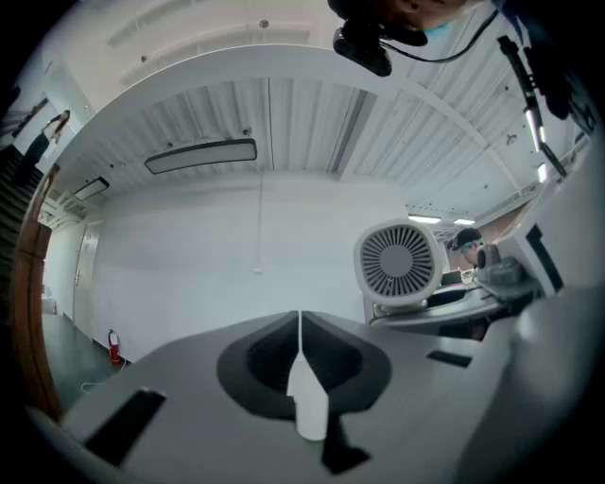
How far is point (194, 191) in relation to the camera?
1.486 m

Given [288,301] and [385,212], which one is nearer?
[288,301]

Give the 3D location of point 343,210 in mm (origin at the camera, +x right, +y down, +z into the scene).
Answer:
(494, -378, 1638)

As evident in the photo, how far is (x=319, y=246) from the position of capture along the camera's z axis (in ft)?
4.772

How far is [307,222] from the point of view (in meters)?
1.525

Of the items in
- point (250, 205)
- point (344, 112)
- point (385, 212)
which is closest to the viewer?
point (344, 112)

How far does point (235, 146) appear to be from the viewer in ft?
3.180

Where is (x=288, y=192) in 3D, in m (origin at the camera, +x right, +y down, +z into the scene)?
(-0.157, -0.585, 1.619)

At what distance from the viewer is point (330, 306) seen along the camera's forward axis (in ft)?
4.179

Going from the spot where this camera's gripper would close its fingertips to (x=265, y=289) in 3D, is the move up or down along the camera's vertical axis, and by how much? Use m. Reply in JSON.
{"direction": "down", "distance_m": 0.389}

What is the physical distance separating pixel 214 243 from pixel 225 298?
0.563m

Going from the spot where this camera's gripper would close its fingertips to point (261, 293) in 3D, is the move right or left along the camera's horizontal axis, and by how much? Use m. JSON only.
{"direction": "left", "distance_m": 0.383}

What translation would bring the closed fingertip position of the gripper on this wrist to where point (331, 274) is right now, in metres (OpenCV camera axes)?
(0.282, 0.271, 1.266)

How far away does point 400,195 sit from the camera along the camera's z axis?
188.5 centimetres

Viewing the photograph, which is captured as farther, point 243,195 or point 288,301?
point 243,195

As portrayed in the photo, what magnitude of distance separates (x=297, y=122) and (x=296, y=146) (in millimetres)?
285

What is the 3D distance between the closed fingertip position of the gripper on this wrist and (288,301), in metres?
1.249

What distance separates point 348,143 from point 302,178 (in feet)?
2.237

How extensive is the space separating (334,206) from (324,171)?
1.855 ft

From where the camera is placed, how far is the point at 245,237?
4.553ft

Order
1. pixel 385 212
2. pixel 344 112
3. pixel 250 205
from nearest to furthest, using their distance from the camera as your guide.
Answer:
pixel 344 112 → pixel 250 205 → pixel 385 212

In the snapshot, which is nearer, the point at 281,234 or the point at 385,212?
the point at 281,234

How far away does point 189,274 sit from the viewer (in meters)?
1.197

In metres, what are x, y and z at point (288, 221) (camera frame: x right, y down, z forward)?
(-0.142, -0.216, 1.499)

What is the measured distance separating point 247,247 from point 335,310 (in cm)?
105.5

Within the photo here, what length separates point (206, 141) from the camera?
1129mm

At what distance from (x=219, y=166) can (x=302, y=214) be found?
1214 millimetres
